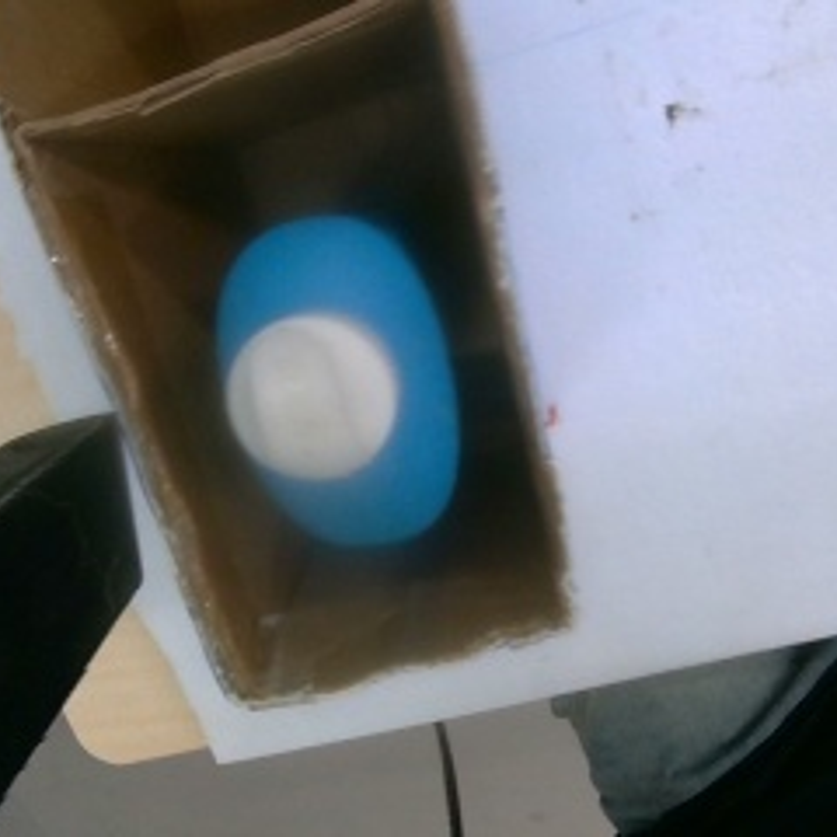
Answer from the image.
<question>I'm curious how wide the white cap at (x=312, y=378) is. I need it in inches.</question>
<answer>Looks like 1.2 in.</answer>
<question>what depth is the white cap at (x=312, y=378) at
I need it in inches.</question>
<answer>It's roughly 5.5 in from the lens.</answer>
